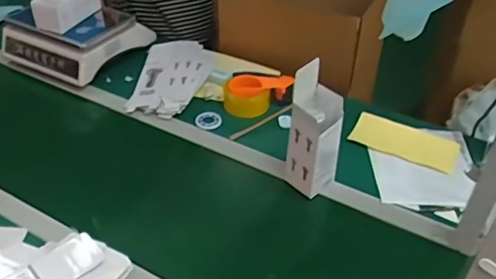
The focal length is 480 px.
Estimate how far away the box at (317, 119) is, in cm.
87.1
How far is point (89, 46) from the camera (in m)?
1.202
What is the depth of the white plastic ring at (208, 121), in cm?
107.9
